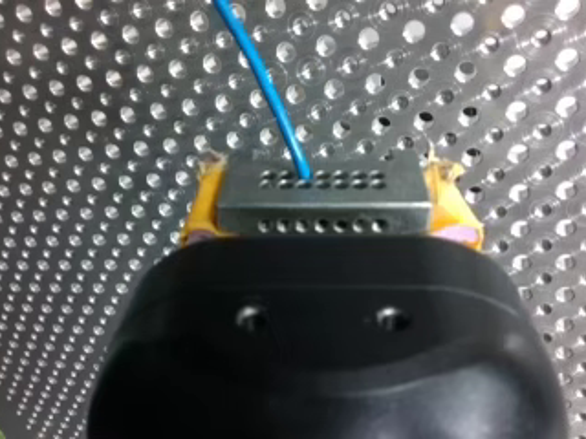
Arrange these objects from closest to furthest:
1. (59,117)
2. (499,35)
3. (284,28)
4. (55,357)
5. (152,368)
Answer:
(152,368)
(499,35)
(284,28)
(59,117)
(55,357)

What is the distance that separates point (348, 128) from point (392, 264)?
0.645ft

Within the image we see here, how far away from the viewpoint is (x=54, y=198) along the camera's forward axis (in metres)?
0.36

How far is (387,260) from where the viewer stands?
3.39 inches

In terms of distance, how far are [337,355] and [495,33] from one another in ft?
0.66

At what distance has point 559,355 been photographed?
301mm

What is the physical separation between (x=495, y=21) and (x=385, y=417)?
20.6 centimetres

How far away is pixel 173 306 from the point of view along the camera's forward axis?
8.0cm

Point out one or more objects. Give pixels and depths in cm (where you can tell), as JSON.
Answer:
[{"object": "blue cable", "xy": [268, 86]}, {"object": "connector", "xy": [321, 196], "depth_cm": 12.2}]

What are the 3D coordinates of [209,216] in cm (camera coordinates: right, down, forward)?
(-1.9, -0.1, 12.5)

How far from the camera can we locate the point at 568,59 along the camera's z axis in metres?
0.22

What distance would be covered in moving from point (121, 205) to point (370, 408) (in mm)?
307

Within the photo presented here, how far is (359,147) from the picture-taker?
0.28m

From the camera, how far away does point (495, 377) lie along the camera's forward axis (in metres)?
0.07

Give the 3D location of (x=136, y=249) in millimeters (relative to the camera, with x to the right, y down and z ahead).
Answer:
(-103, 20, 364)

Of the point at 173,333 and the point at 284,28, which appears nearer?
the point at 173,333

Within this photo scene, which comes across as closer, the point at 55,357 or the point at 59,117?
the point at 59,117

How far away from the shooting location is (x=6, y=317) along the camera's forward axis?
17.94 inches
